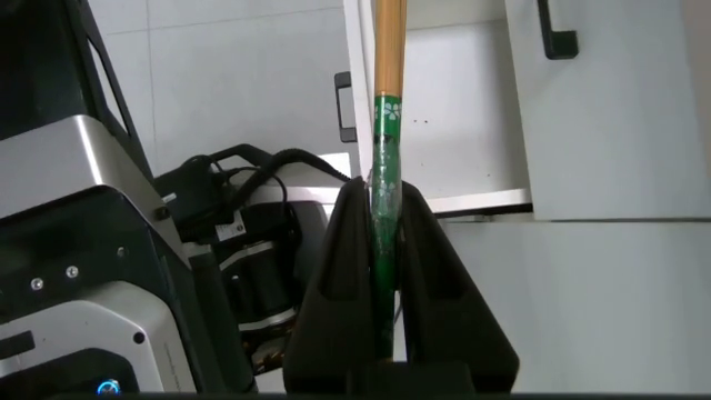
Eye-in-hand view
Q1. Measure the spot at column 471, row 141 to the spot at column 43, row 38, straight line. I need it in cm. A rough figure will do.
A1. ~51 cm

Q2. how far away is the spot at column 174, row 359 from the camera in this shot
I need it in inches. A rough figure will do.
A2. It's roughly 9 in from the lens.

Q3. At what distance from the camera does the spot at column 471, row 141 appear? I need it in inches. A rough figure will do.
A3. Somewhere near 22 in.

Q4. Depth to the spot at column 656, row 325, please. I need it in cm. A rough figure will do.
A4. The depth is 23 cm.

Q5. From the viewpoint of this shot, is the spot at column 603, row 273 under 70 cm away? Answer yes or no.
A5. yes

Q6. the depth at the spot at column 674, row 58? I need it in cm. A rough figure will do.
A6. 20 cm, roughly.

